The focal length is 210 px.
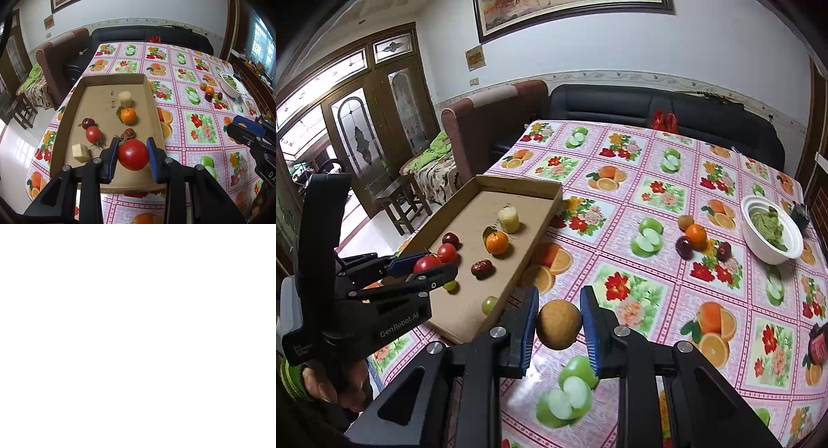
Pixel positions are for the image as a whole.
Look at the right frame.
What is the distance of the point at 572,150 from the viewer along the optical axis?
0.497 m

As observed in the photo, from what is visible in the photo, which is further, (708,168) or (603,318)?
(708,168)

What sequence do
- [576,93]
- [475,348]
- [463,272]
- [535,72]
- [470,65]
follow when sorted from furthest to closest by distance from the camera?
[470,65], [535,72], [576,93], [463,272], [475,348]

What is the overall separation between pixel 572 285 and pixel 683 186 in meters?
0.315

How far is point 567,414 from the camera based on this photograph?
0.152m

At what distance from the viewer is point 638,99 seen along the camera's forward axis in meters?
1.144

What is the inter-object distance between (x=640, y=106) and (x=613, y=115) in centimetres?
21.0

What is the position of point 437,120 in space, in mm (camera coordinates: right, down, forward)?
(-1889, -1839, 2583)

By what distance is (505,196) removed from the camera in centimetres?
41.3

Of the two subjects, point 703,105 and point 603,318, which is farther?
point 703,105

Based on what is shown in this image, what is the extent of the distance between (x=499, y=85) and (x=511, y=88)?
771 millimetres

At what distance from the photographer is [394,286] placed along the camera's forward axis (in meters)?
0.114

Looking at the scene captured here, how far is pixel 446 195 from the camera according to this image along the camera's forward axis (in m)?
1.688

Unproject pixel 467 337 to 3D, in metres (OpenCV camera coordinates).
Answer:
(-0.108, 0.120, 0.218)

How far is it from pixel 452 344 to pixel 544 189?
296mm

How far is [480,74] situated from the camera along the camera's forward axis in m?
1.793

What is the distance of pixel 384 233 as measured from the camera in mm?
1776

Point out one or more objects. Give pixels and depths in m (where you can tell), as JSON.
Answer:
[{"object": "red jar", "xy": [818, 344]}, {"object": "low stool", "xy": [392, 189], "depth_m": 1.410}, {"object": "round brown fruit", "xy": [559, 329], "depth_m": 0.098}]
